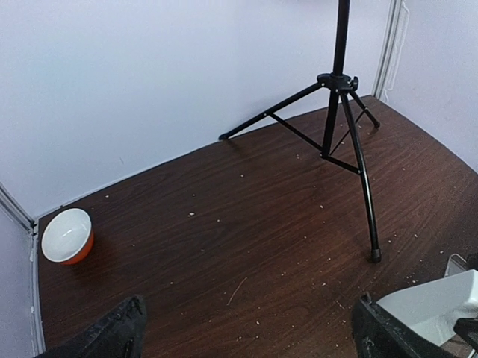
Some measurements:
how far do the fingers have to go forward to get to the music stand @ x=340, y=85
14.5 inches.
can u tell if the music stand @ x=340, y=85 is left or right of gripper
Right.
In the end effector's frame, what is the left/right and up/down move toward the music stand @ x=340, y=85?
Right by 6.2 inches, up by 3.2 inches.
